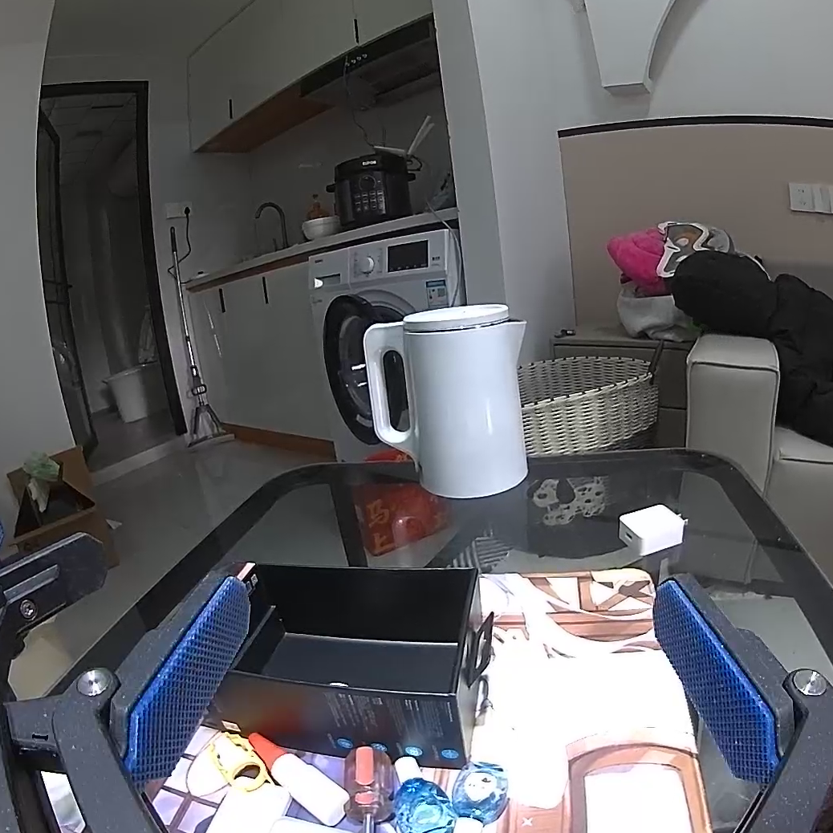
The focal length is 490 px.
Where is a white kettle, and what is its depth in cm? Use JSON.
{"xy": [466, 444], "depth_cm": 59.4}
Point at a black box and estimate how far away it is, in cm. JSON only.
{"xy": [350, 657], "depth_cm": 34.7}
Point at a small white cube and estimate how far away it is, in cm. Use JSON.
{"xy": [649, 530], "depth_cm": 44.1}
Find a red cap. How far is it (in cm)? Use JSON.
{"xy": [261, 745], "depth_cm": 25.5}
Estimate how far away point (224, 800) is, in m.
0.216
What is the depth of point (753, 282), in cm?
94.8
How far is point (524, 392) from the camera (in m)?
1.365
